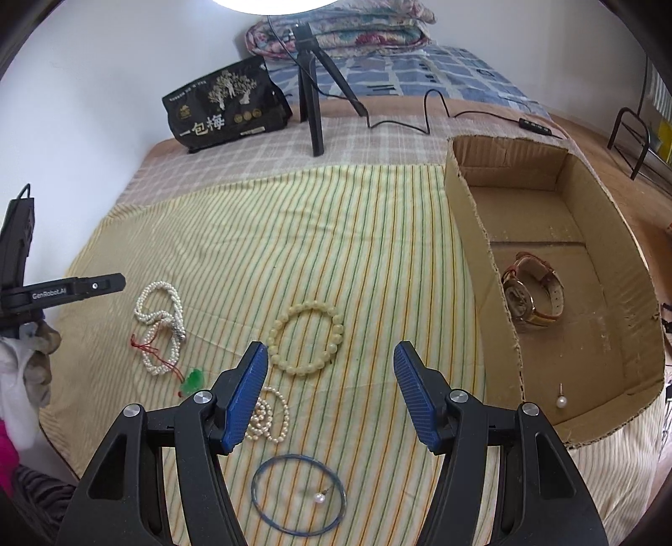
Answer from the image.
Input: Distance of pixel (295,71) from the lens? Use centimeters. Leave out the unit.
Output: 71.3
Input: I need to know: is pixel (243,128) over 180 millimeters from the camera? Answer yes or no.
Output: Yes
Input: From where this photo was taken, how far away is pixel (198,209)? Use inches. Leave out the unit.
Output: 12.2
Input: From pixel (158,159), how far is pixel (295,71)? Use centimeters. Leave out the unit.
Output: 60.3
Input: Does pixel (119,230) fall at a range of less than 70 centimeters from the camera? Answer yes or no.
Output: Yes
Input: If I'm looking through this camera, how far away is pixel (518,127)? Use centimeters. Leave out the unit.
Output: 30.1
